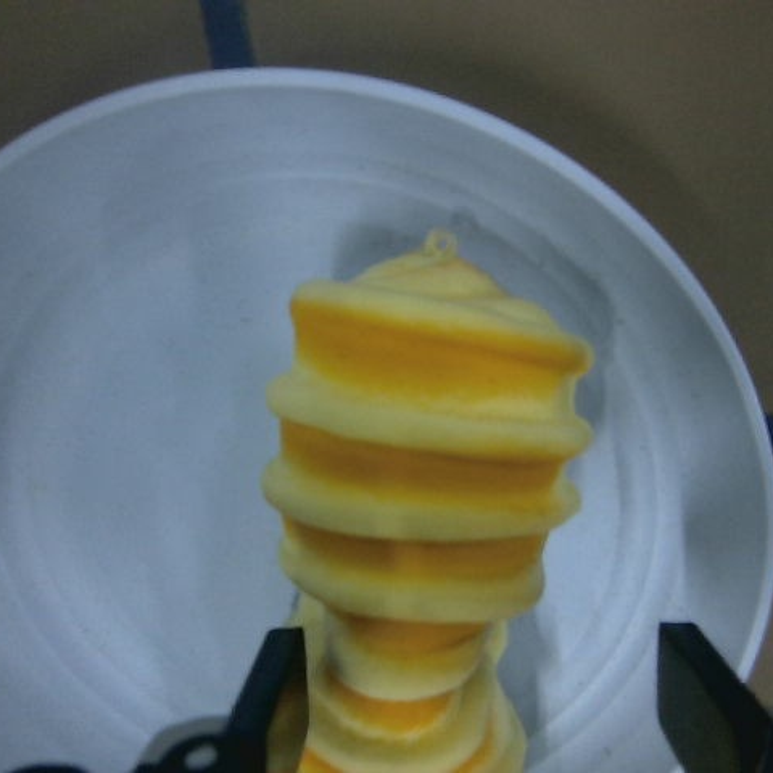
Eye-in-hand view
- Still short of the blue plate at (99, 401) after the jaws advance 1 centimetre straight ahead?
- Yes.
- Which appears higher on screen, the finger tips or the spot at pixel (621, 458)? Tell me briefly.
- The spot at pixel (621, 458) is higher in the picture.
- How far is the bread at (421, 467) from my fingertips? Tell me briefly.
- Distance from the fingertips to the bread at (421, 467): 5.6 centimetres.
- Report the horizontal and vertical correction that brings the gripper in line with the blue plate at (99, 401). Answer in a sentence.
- The horizontal and vertical correction to target the blue plate at (99, 401) is 8.9 centimetres left and 5.2 centimetres up.
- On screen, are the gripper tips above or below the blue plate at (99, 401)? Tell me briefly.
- The gripper tips appear below the blue plate at (99, 401) in the photo.
